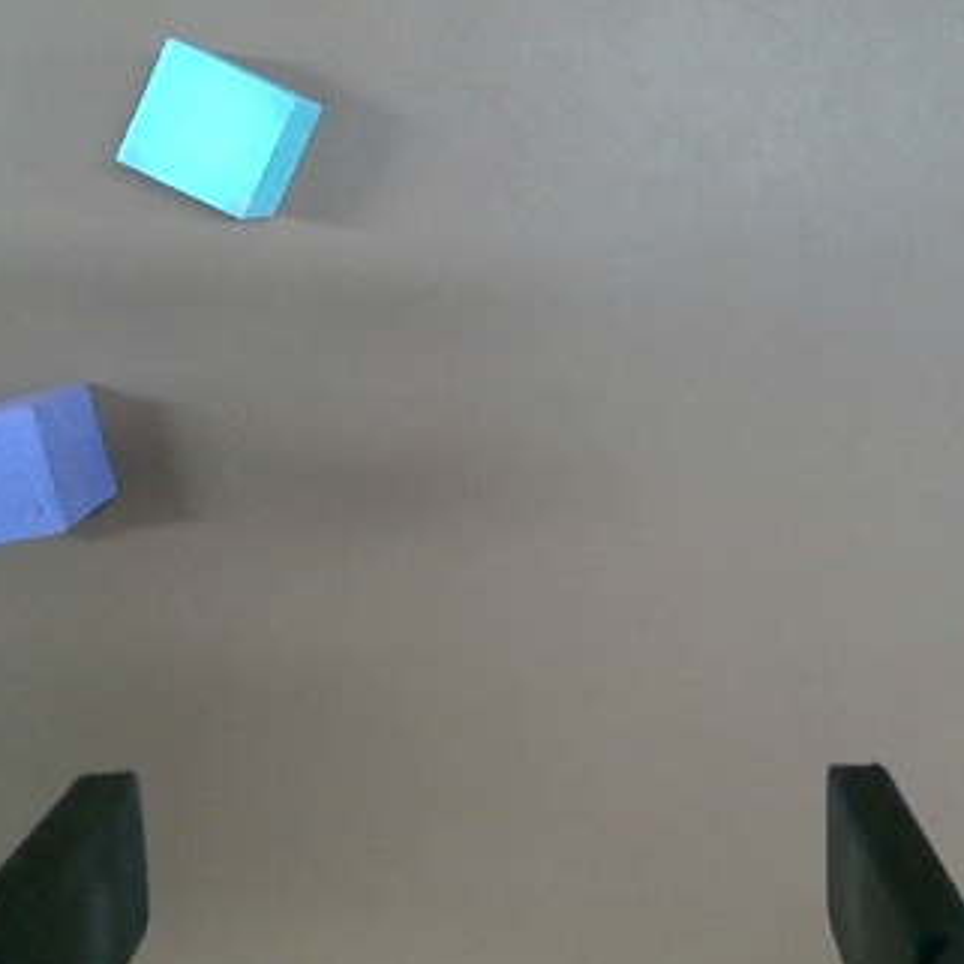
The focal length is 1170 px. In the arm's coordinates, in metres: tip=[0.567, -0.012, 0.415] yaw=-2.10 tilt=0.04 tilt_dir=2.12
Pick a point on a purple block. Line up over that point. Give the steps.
Purple block: at (22, 466)
Spot straight below the gripper: (553, 348)
Offset right in the image: about -0.239 m
Offset up in the image: about -0.040 m
Image right, in the arm's axes = (cos(yaw), sin(yaw)) = (cos(-2.10), sin(-2.10)) = (-0.505, -0.863)
Image up, in the arm's axes = (-sin(yaw), cos(yaw)) = (0.863, -0.505)
Move = offset right * image right + offset up * image up = -0.239 * (-0.505, -0.863) + (-0.040) * (0.863, -0.505) = (0.086, 0.226) m
Target = tip + move = (0.567, -0.012) + (0.086, 0.226) = (0.653, 0.214) m
Distance to move = sqrt(0.086^2 + 0.226^2) = 0.242 m
Lined up before moving (within 0.02 m)? 0.242 >= 0.02, so no
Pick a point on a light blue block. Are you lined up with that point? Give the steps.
Light blue block: at (220, 130)
Spot straight below the gripper: (553, 348)
Offset right in the image: about -0.143 m
Offset up in the image: about 0.106 m
Image right, in the arm's axes = (cos(yaw), sin(yaw)) = (cos(-2.10), sin(-2.10)) = (-0.505, -0.863)
Image up, in the arm's axes = (-sin(yaw), cos(yaw)) = (0.863, -0.505)
Move = offset right * image right + offset up * image up = -0.143 * (-0.505, -0.863) + 0.106 * (0.863, -0.505) = (0.164, 0.070) m
Target = tip + move = (0.567, -0.012) + (0.164, 0.070) = (0.731, 0.058) m
Distance to move = sqrt(0.164^2 + 0.070^2) = 0.178 m
Lined up (within 0.02 m)? 0.178 >= 0.02, so no
